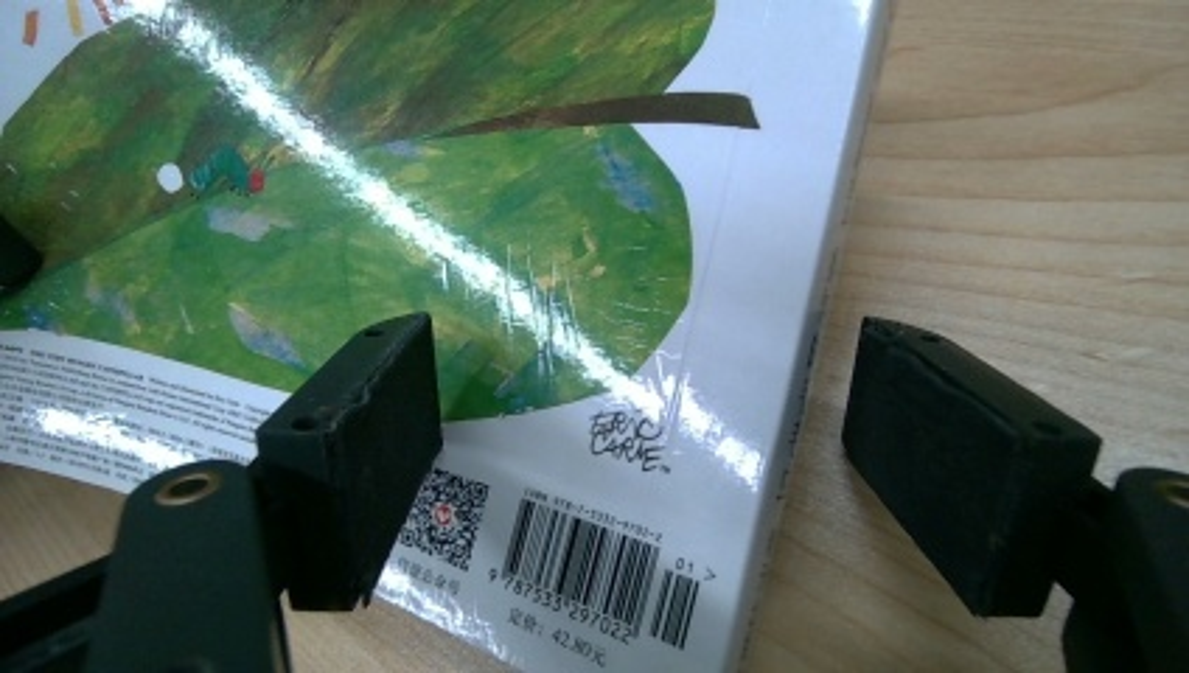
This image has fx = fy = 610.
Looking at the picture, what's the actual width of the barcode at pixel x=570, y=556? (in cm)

1.1cm.

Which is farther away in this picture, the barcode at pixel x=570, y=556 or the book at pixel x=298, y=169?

The book.

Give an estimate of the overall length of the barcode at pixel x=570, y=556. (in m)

0.020m.

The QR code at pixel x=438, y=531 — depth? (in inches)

3.5in.

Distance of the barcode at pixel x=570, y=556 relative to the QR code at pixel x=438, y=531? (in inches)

0.8in.

